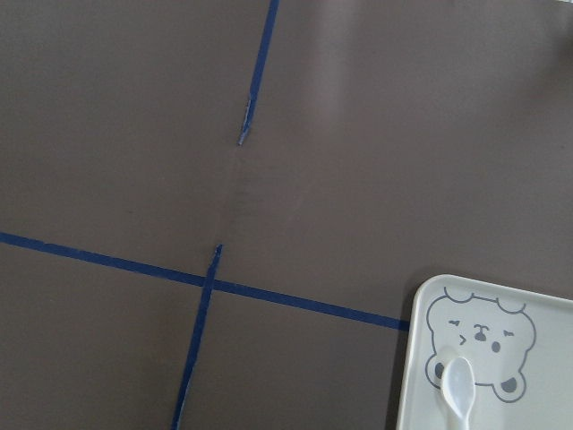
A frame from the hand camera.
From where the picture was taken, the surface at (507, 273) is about 43.1 centimeters away.
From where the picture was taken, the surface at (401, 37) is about 47.1 centimeters away.
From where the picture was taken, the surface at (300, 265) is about 42.3 centimeters away.
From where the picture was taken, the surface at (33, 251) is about 41.2 centimeters away.
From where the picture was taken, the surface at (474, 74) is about 46.8 centimeters away.
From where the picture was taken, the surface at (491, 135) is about 45.6 centimeters away.
